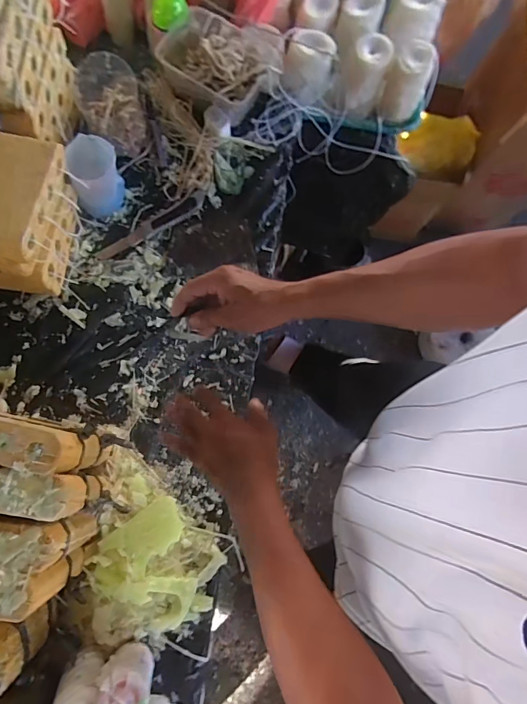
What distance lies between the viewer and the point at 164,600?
54.1 cm

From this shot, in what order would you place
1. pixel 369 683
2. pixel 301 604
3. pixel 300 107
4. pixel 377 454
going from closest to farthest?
pixel 369 683, pixel 301 604, pixel 377 454, pixel 300 107

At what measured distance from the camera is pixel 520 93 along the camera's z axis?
130.1 centimetres

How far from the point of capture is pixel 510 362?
30.9 cm

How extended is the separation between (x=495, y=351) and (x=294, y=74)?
2.073 feet

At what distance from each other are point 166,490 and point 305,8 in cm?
81.7

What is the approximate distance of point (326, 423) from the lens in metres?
1.516

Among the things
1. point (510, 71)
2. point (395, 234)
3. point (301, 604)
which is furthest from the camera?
point (395, 234)

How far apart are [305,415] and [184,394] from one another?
2.864ft

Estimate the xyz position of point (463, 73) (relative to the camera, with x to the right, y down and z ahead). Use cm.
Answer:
(59.0, -84.7, 154.3)

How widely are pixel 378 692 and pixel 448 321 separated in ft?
1.176

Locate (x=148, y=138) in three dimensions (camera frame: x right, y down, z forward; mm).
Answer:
(-205, -353, 730)

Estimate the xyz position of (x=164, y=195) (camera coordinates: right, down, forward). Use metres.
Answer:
(-0.179, -0.259, 0.732)

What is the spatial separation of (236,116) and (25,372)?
0.555m

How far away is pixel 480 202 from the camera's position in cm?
150.8

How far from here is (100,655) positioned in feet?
1.675

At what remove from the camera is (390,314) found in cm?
50.9

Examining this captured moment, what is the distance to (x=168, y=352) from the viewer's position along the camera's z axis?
65.1cm

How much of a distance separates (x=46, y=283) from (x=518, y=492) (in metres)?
0.592

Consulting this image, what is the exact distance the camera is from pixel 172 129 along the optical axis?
29.44 inches

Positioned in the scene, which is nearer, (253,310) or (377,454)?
(377,454)

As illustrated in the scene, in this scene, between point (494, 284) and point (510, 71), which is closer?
point (494, 284)

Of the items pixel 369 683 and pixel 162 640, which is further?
pixel 162 640
